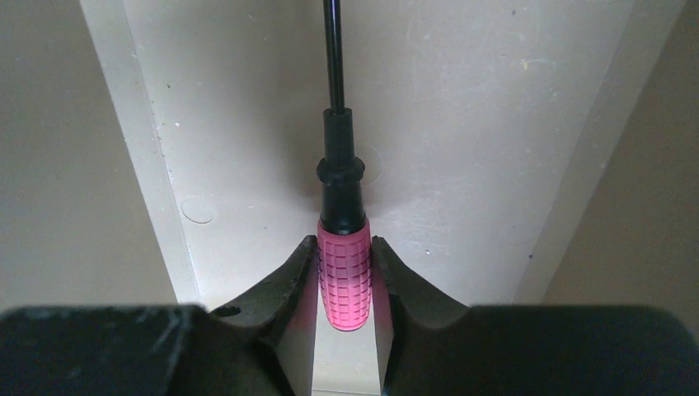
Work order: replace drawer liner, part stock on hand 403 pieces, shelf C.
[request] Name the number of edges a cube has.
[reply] A cube has twelve edges.
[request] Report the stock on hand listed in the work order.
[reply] 403 pieces
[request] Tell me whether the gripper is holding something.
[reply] Yes, the gripper has an object between its fingers.
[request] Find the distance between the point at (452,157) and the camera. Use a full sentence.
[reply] From the lens, the point at (452,157) is about 144 millimeters away.
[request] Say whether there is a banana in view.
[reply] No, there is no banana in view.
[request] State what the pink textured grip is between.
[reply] The pink textured grip is between the two dark gripper fingers.
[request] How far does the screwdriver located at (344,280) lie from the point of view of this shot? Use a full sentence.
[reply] The distance from the camera to the screwdriver located at (344,280) is 134 millimeters.
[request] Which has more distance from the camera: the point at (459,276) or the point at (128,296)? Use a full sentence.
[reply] When the point at (128,296) and the point at (459,276) are compared by camera distance, the farther is the point at (459,276).
